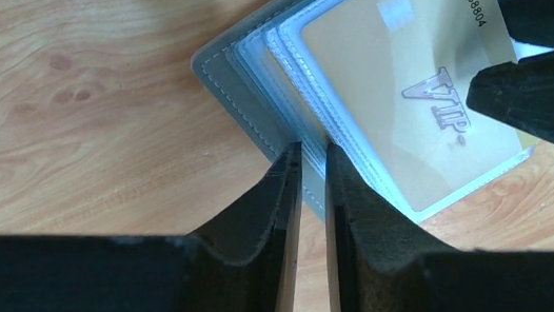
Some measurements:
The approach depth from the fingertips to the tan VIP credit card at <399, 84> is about 1.1 centimetres.
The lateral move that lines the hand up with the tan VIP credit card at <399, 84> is 2.7 centimetres to the right.
